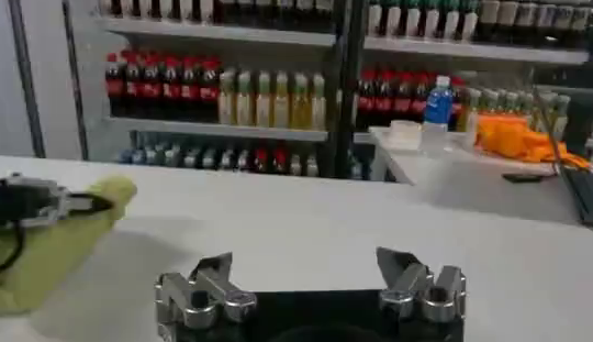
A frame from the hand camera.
Depth reading at the shirt seen at (42, 249)? -> I'd estimate 0.34 m.
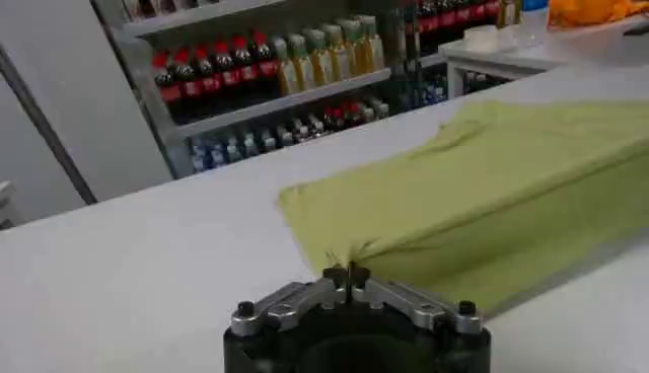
Depth reading at the point at (374, 182)? -> I'd estimate 0.45 m.
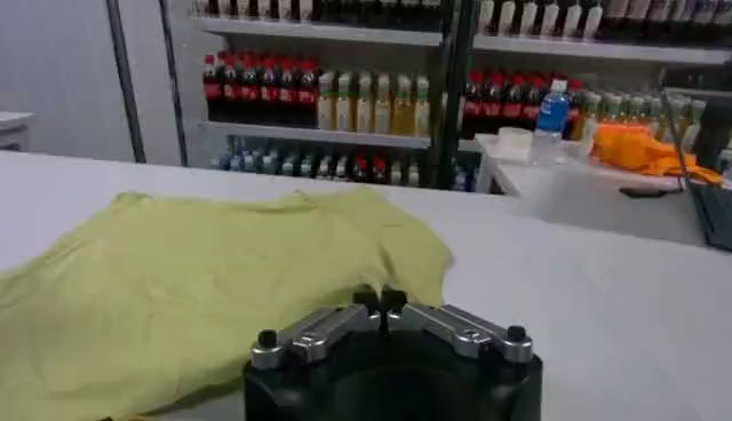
Depth reading at the shirt seen at (207, 286)? -> I'd estimate 0.42 m.
